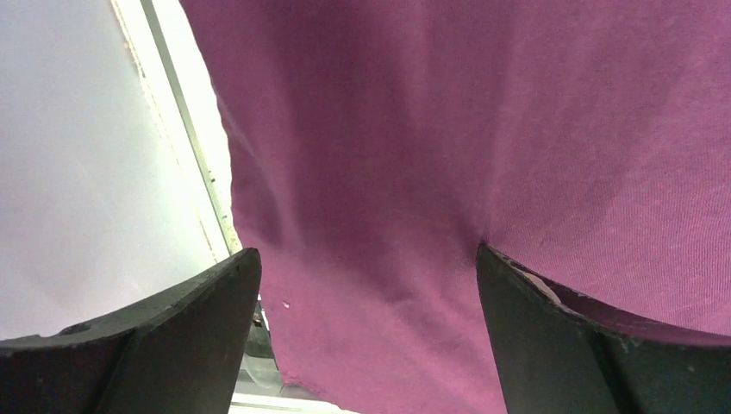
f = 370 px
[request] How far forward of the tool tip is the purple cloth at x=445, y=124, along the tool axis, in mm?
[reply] 14 mm
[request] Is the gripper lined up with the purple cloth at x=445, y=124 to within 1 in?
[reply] no
